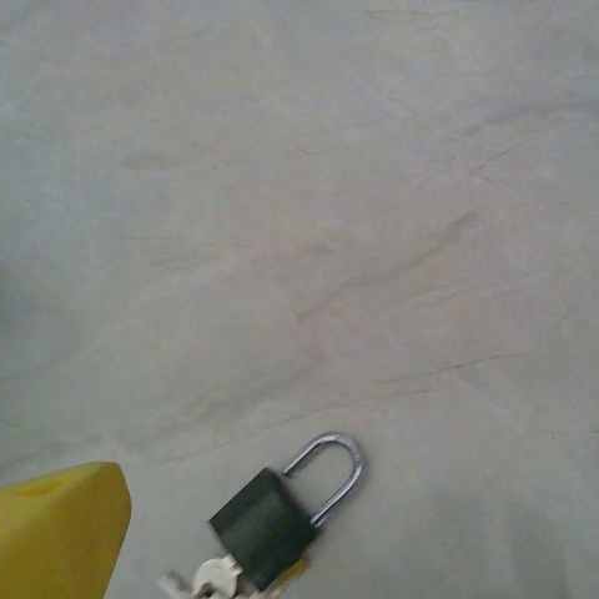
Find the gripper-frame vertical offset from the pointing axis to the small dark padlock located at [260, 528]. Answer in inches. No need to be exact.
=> Down by 3 inches
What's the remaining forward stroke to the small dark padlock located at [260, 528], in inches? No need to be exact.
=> 2 inches
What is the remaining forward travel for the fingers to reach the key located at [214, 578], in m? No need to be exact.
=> 0.05 metres
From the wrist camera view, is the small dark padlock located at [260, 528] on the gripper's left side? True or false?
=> True
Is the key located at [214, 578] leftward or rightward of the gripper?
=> Left
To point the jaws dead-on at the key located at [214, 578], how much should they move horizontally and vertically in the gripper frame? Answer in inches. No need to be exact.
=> Left by 2 inches, down by 4 inches
